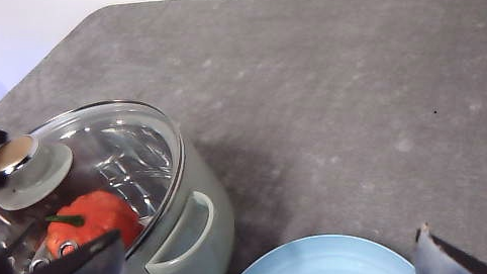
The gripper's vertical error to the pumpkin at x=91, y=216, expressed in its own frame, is 130 millimetres down.
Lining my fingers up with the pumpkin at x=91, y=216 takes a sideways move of 160 millimetres left.
